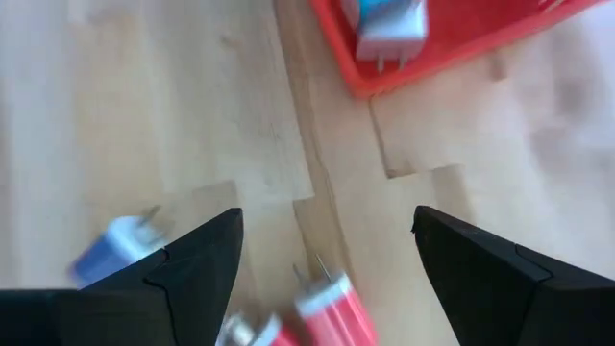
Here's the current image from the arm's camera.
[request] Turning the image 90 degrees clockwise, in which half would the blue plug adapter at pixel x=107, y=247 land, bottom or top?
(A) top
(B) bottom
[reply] A
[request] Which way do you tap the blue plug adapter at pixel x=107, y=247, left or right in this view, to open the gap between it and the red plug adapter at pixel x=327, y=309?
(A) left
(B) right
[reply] A
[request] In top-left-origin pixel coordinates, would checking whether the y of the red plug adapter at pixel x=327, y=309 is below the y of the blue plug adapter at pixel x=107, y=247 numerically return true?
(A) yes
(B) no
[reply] B
